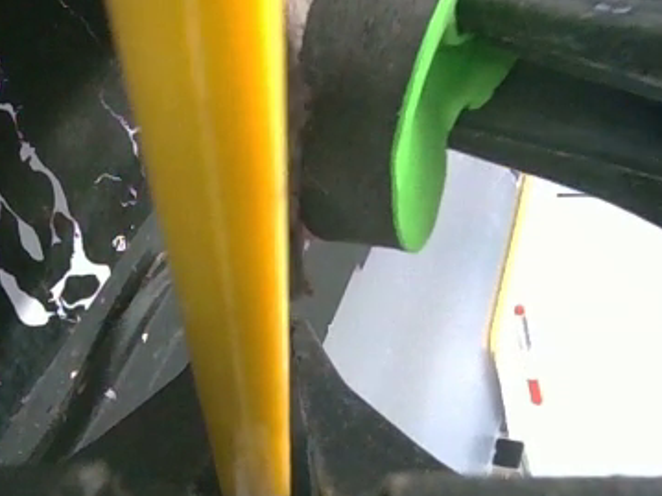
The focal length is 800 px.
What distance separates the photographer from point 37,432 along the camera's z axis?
0.246 metres

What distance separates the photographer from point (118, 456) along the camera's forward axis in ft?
0.269

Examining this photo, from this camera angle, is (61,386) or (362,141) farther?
(61,386)

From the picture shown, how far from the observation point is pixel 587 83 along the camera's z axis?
9.5cm

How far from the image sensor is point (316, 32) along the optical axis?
7.8 centimetres

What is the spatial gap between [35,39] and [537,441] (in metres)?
0.799

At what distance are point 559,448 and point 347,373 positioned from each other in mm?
630

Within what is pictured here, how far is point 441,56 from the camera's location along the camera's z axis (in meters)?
0.087

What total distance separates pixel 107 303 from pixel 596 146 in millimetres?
212

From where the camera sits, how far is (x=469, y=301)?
70.8 cm

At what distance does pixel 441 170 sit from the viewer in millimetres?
99

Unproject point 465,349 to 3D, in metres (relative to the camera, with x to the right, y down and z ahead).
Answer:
(0.115, 0.088, 0.704)

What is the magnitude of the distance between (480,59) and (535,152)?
0.013 m

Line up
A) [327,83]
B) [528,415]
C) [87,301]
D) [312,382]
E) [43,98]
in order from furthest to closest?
1. [528,415]
2. [87,301]
3. [43,98]
4. [312,382]
5. [327,83]

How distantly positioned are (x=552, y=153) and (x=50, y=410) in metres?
0.202

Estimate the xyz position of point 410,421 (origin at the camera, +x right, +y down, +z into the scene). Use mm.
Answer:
(55, 122, 570)

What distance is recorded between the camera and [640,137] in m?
0.092

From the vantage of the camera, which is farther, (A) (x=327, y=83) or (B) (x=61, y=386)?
(B) (x=61, y=386)

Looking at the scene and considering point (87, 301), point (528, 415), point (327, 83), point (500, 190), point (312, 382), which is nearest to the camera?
point (327, 83)

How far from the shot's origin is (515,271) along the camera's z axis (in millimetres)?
830

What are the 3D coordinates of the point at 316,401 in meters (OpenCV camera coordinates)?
(-0.002, 0.019, 0.101)

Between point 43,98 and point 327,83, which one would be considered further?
point 43,98
